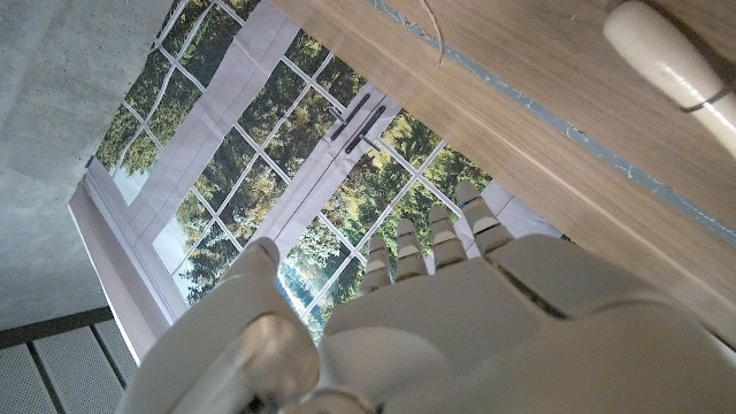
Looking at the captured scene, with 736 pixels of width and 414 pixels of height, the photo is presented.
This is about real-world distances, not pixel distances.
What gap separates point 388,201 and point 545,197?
272mm

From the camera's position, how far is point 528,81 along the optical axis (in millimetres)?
225

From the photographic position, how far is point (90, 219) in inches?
32.11

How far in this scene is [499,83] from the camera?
0.256 metres

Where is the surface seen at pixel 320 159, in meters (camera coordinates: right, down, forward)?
(-0.097, -0.115, 0.590)

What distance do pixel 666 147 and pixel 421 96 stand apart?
0.304 m

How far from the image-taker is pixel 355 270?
1.804 feet

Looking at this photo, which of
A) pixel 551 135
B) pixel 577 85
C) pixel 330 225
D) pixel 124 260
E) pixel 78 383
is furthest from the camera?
pixel 78 383

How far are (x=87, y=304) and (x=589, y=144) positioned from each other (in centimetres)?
188.0

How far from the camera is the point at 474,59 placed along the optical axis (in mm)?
253

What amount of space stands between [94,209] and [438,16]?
1101 millimetres

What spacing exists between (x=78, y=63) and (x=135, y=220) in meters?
0.440

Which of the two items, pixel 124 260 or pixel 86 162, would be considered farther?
pixel 86 162

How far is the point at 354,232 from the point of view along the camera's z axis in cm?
55.6

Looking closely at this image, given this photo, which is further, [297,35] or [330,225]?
[297,35]

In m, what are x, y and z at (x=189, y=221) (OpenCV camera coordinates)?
(-0.470, 0.019, 0.694)

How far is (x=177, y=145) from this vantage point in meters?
0.730

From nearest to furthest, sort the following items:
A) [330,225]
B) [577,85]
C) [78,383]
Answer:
[577,85]
[330,225]
[78,383]

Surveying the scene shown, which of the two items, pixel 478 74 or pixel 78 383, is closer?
pixel 478 74

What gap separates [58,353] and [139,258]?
33.77 inches

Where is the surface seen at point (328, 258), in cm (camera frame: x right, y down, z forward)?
(-7.6, 9.1, 56.8)

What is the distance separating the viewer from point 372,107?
22.50 inches

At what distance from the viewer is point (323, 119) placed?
0.599 m
